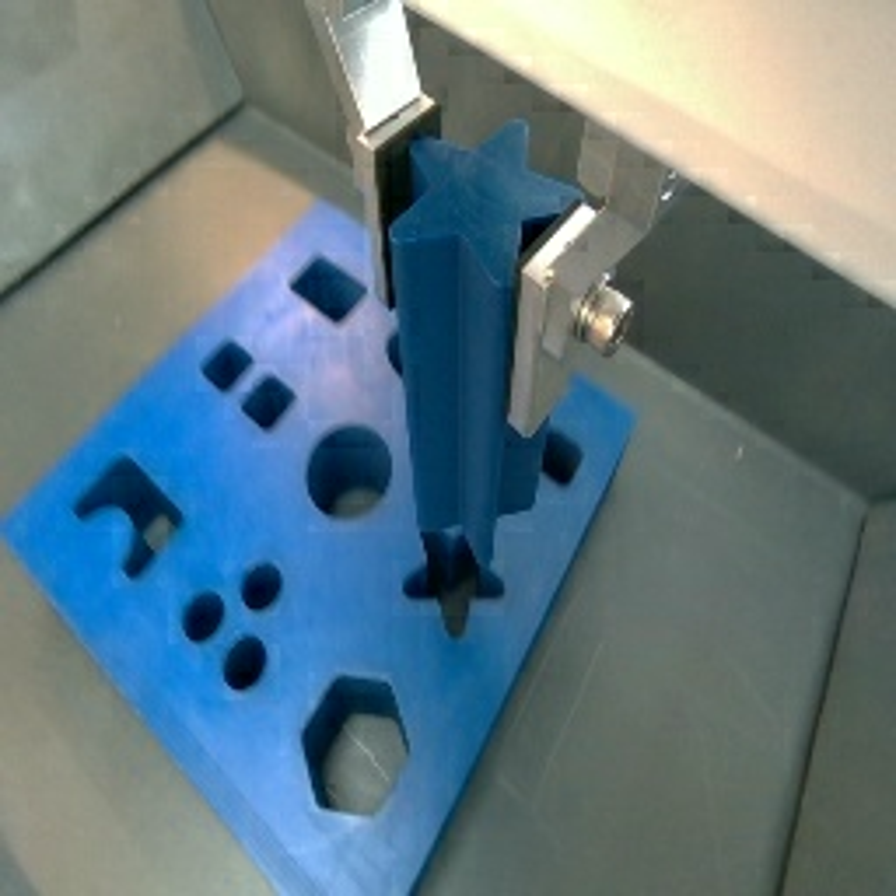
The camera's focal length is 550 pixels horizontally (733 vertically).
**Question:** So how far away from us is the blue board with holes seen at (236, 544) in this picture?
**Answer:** 254 mm

